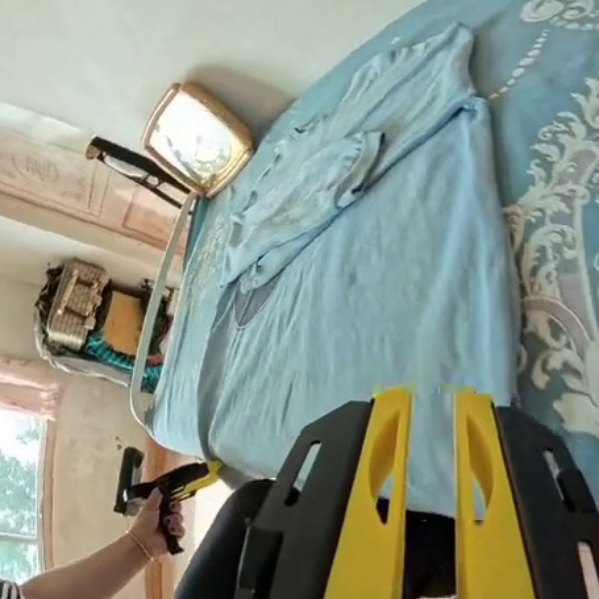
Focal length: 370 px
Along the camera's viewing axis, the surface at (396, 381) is 0.35 meters out.
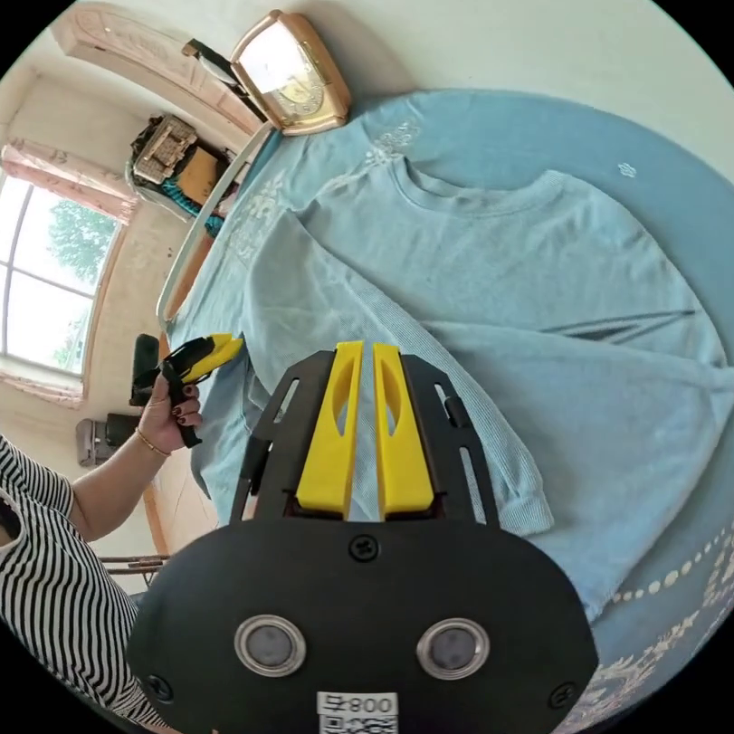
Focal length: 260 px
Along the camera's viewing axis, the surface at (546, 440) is 0.20 meters out.
